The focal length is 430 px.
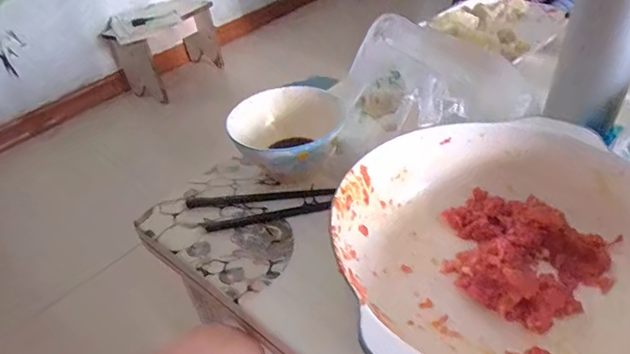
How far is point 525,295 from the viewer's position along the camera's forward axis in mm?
277

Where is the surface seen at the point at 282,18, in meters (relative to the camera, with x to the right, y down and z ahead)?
(-0.182, -0.889, 2.424)

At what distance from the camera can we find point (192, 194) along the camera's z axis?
0.433 metres

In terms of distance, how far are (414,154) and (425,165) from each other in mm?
15

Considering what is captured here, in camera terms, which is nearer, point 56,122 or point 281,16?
point 56,122

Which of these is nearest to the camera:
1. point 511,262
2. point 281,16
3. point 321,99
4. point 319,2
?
point 511,262

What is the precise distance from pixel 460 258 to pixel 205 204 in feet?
0.796

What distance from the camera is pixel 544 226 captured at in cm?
32.2

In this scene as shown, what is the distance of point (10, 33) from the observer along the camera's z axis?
42.01 inches

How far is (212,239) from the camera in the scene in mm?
394

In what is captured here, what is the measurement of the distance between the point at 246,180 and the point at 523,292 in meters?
0.275

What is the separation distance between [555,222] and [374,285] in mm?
144

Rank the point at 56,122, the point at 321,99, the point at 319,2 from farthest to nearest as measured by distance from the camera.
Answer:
1. the point at 319,2
2. the point at 56,122
3. the point at 321,99

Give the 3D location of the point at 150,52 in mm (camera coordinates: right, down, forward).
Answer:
(-584, -442, 1535)

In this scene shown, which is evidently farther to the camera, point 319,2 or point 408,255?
point 319,2

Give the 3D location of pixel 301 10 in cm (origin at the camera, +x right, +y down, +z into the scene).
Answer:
(-7.9, -97.4, 253.8)

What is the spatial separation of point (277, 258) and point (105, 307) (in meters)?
0.855

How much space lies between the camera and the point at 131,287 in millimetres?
1059

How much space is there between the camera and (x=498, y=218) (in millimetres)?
341

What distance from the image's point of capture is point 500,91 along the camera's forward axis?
43.6 cm

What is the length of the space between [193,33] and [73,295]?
3.675 ft

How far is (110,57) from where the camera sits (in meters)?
1.485

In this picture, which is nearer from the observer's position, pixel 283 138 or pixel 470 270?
pixel 470 270
